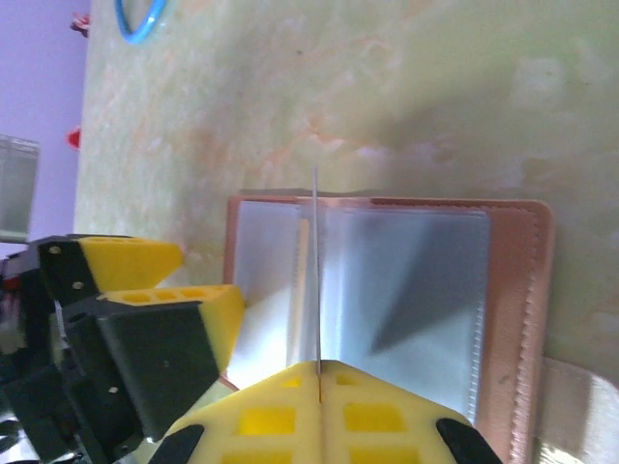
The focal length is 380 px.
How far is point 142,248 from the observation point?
0.813 ft

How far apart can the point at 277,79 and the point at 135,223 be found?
219 mm

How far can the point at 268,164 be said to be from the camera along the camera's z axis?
0.195m

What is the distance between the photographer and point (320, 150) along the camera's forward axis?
16.7 centimetres

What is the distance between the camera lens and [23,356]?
0.149 meters

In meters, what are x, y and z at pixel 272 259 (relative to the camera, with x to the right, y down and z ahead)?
(-0.019, 0.013, 0.176)

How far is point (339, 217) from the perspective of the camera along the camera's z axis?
0.151 meters

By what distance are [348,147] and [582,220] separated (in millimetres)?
87

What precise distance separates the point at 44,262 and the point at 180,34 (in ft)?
0.632

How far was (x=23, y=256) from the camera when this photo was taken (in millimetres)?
200

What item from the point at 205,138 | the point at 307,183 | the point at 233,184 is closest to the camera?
the point at 307,183

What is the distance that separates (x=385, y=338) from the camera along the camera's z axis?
13.2 cm

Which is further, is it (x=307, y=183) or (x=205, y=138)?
(x=205, y=138)

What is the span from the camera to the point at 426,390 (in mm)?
121

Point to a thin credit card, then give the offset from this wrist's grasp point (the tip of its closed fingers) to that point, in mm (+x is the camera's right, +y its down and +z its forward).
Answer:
(316, 262), offset (0, -24, 59)

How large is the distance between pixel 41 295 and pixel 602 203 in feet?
0.738

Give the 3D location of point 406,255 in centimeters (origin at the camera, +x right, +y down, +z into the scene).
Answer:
(3.2, 0.8, 12.9)

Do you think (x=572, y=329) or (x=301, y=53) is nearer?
(x=572, y=329)
